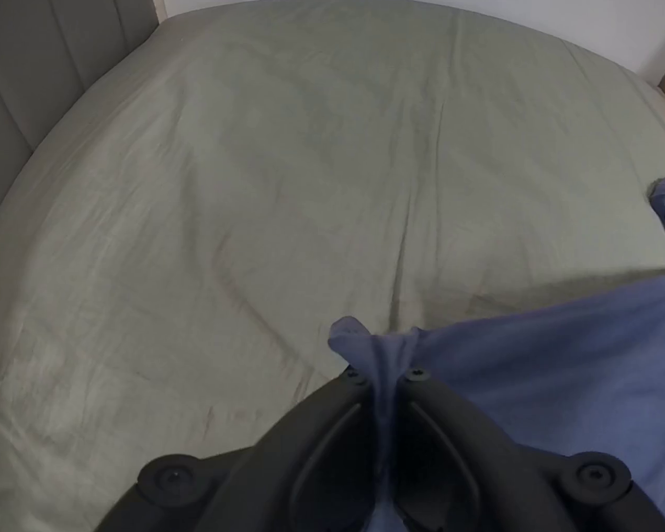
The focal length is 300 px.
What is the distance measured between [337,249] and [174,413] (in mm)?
146

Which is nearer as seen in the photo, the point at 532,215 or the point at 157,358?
the point at 157,358

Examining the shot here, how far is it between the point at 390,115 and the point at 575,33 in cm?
72.7

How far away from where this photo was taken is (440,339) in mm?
161

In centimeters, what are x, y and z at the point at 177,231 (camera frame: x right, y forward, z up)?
(-11.7, 20.5, 2.3)

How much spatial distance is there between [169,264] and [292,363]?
0.111m

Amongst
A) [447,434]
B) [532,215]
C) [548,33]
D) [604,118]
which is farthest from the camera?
[548,33]

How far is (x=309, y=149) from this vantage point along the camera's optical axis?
0.235 m

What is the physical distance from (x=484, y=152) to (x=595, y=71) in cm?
50.6

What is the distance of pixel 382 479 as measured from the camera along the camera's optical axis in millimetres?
92

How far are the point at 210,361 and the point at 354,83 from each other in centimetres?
29.4

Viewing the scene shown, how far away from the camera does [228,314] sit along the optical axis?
0.177m

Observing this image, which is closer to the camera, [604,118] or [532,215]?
[532,215]

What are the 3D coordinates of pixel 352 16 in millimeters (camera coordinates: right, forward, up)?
(18, 395, 431)

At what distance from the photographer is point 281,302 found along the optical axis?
179mm

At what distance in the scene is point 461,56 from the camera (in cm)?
32.1

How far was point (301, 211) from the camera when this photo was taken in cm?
20.7

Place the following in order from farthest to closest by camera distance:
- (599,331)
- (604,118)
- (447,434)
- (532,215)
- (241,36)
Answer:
(241,36)
(604,118)
(532,215)
(599,331)
(447,434)

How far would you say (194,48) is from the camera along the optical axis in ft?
1.204

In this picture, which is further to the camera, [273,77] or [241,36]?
[241,36]

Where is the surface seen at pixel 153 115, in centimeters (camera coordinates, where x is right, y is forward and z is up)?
(-21.7, 28.1, 16.5)

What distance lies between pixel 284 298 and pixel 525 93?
0.374m

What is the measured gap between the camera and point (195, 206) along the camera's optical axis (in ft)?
0.705
